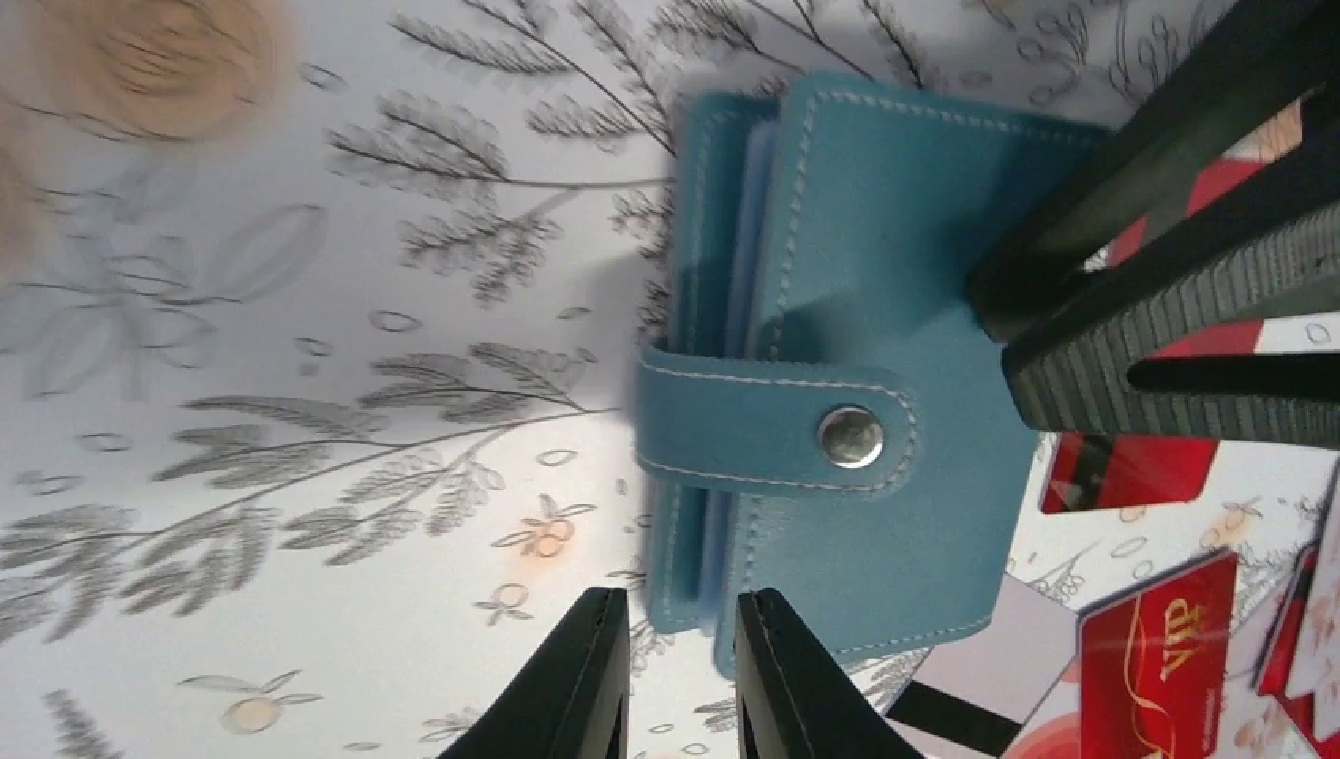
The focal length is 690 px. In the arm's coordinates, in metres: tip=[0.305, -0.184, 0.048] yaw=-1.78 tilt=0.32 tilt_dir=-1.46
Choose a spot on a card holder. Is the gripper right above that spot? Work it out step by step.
Card holder: at (855, 283)
Spot straight below the gripper: (621, 489)
Gap right in the picture ≈ 0.036 m
Gap up in the picture ≈ 0.040 m
Picture right, in the arm's axes = (cos(yaw), sin(yaw)) = (cos(-1.78), sin(-1.78)) = (-0.208, -0.978)
Picture up, in the arm's axes = (-sin(yaw), cos(yaw)) = (0.978, -0.208)
Move = gap right * picture right + gap up * picture up = 0.036 * (-0.208, -0.978) + 0.040 * (0.978, -0.208) = (0.032, -0.044) m
Goal = tip + move = (0.305, -0.184) + (0.032, -0.044) = (0.337, -0.228) m
Length of the move = sqrt(0.032^2 + (-0.044)^2) = 0.054 m
Lined up (within 0.02 m)? 0.054 >= 0.02, so no
